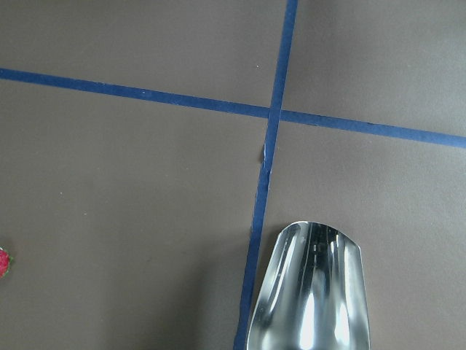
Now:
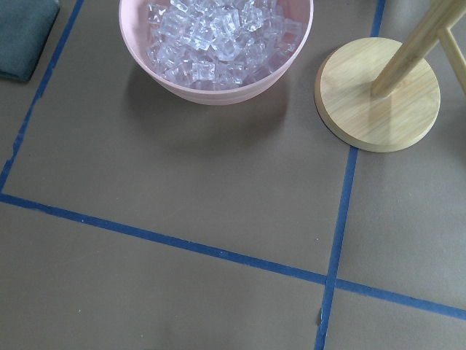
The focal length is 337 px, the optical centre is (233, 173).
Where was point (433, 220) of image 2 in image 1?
[397, 32]
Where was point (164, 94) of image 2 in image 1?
out of view
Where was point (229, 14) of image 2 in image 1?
out of view
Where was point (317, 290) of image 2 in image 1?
[258, 125]
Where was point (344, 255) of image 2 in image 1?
[290, 82]
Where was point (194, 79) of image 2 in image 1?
out of view
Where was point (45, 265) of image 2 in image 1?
out of view
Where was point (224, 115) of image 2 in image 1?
out of view
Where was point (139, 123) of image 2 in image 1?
out of view
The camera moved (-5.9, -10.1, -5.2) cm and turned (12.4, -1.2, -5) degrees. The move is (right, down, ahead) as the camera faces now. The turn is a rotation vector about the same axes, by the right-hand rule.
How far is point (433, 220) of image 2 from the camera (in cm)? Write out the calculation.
Same point in image 1: (397, 32)
Lens distortion: small
Without the rotation = (397, 32) rotated by (-12.4, 1.2, 5) degrees = (404, 125)
Disparity in y = 125 - 220 = -95 px
Pixels from centre = 125 - 173 = -48 px
Depth = (focal length · move down - pixels from centre · move ahead) / disparity = (337 · (-10.1) - (-48) · (-5.2)) / (-95) = (-3403.7 - 249.6) / (-95) = -3653.3 / (-95) = 38.5 cm
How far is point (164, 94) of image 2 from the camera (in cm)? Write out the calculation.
Same point in image 1: out of view, so can't triangulate
Estimated depth ≈ 42.5 cm
